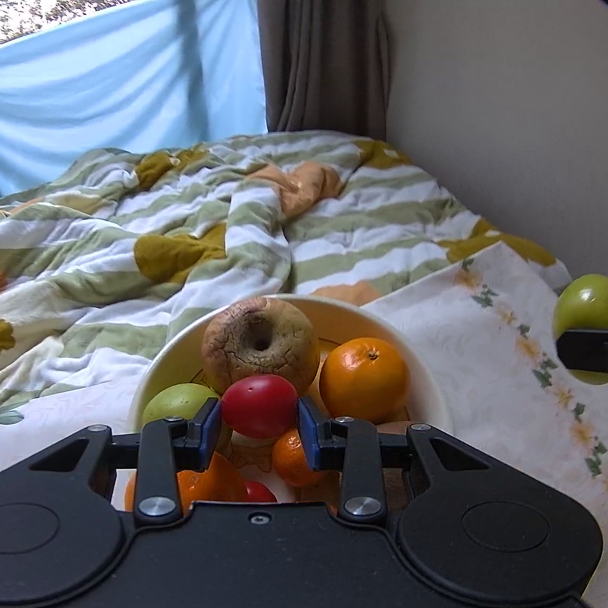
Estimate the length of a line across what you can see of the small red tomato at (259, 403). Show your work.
Physical size ≈ 2.7 cm
Edge pixels: (253, 439), (264, 374)
Apparent size = √((264 − 253)² + (439 − 374)²) = 66 px
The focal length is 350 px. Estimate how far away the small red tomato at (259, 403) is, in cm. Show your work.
Depth = focal length × physical size / apparent size = 350 × 2.7 / 66 = 14.3 cm
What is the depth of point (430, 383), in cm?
20.4
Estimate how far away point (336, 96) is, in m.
1.080
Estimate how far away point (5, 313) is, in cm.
51.4
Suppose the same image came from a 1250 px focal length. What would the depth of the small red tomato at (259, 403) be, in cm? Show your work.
Depth = focal length × physical size / apparent size = 1250 × 2.7 / 66 = 51.1 cm
